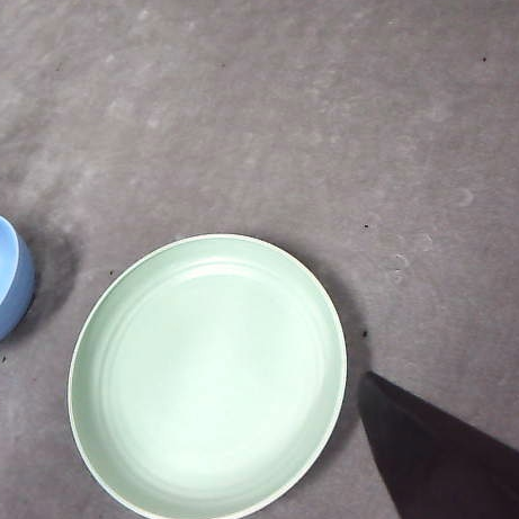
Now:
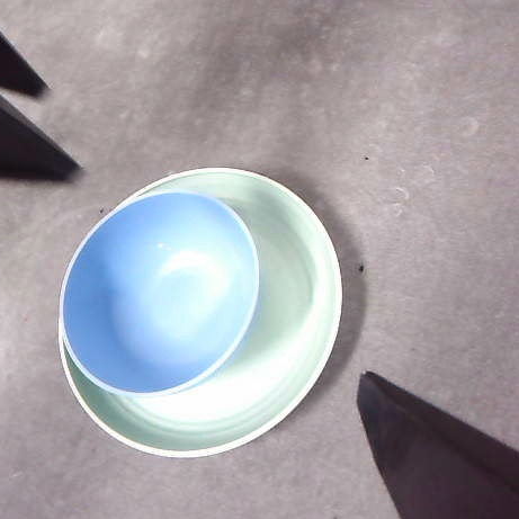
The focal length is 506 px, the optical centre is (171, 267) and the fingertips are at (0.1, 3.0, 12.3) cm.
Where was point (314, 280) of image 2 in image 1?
[319, 345]
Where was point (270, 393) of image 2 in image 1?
[280, 457]
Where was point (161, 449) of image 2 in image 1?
[169, 517]
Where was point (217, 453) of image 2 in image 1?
out of view
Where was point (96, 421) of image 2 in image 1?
[103, 487]
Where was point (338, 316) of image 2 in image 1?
[343, 382]
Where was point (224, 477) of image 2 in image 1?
out of view
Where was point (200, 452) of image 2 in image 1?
out of view
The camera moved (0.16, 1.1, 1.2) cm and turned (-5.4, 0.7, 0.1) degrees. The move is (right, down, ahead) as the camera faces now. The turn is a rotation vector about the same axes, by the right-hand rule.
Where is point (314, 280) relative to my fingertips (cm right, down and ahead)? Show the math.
Match in image 1: (319, 345)
Lens distortion: small
Corrected for the turn = (319, 345) rotated by (5.4, -0.7, -0.1) degrees = (311, 296)
Parallax in y = 296 - 280 = 16 px
Pixels from centre = 296 - 267 = 29 px
Depth = (focal length * move down - pixels from centre * move ahead) / parallax = (506 * 1.1 - 29 * 1.2) / 16 = (556.6 - 34.8) / 16 = 521.8 / 16 = 32.6 cm
Right of the camera = (x - centre x) * depth / focal length = (314 - 171) * 32.6 / 506 = 9.2 cm
Down from the camera = (y - centre y) * depth / focal length = (280 - 267) * 32.6 / 506 = 0.8 cm
Offset = (right, down, depth) - fingertips = (9.2, 0.8, 32.6) - (0.1, 3.0, 12.3) = (9.1, -2.2, 20.3) cm
Would closing now pinch that exact spot? no
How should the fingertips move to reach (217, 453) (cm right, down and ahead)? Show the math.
Match in image 1: out of view, so can't triangulate
Depth ~ 31.9 cm
Right of the camera = (x - centre x) * depth / focal length = (217 - 171) * 31.9 / 506 = 2.9 cm
Down from the camera = (y - centre y) * depth / focal length = (453 - 267) * 31.9 / 506 = 11.7 cm
Offset = (right, down, depth) - fingertips = (2.9, 11.7, 31.9) - (0.1, 3.0, 12.3) = (2.8, 8.7, 19.6) cm
Would closing now pinch that exact spot? no
